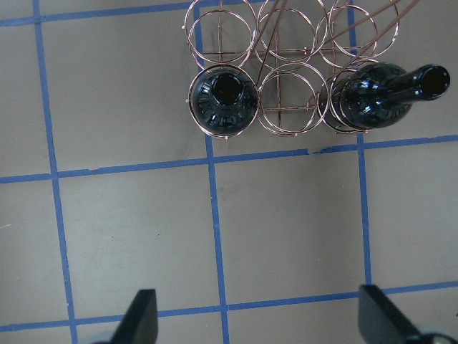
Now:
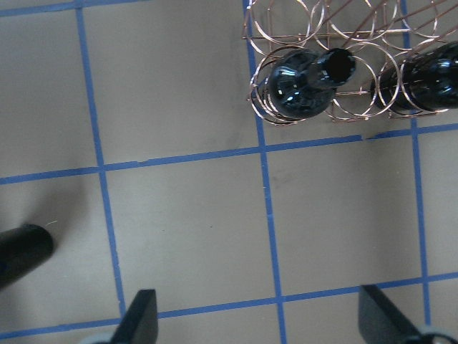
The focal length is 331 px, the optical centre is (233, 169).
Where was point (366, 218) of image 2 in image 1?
[311, 231]
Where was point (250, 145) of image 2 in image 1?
[199, 156]
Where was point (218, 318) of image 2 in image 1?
[164, 324]
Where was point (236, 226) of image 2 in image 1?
[183, 235]
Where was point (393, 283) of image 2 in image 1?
[338, 296]
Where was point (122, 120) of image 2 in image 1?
[75, 129]
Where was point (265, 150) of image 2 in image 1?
[213, 161]
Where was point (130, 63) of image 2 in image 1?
[84, 75]
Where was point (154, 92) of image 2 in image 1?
[106, 103]
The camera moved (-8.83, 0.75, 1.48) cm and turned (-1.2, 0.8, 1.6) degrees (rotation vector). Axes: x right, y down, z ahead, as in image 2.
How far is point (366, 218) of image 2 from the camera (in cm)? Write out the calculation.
In image 1: (311, 231)
Lens distortion: small
Without the rotation = (311, 231) rotated by (1.2, -0.8, -1.6) degrees = (307, 222)
Parallax in x = 307 - 366 = -59 px
Pixels from centre = 307 - 233 = 74 px
Depth = (focal length × move right - pixels from centre × move ahead) / parallax = (331 × (-8.83) - 74 × 1.48) / (-59) = (-2922.73 - 109.52) / (-59) = -3032.25 / (-59) = 51.4 cm
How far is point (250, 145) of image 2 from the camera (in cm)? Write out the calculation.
In image 1: (199, 156)
Lens distortion: small
Without the rotation = (199, 156) rotated by (1.2, -0.8, -1.6) degrees = (194, 150)
Parallax in x = 194 - 250 = -56 px
Pixels from centre = 194 - 233 = -39 px
Depth = (focal length × move right - pixels from centre × move ahead) / parallax = (331 × (-8.83) - (-39) × 1.48) / (-56) = (-2922.73 - (-57.72)) / (-56) = -2865.01 / (-56) = 51.2 cm
